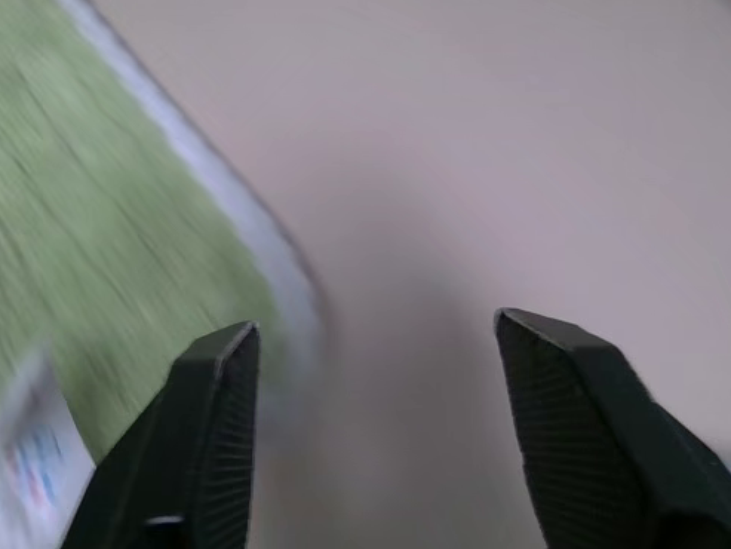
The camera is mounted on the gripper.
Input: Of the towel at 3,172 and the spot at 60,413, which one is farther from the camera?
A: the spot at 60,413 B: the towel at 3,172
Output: B: the towel at 3,172
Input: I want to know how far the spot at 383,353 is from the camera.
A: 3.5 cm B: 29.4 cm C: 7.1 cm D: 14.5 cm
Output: D: 14.5 cm
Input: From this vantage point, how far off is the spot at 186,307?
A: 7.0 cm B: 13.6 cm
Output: B: 13.6 cm
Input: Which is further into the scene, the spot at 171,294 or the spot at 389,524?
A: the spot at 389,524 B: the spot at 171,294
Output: B: the spot at 171,294
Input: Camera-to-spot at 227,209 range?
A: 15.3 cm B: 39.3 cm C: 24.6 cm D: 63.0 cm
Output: A: 15.3 cm
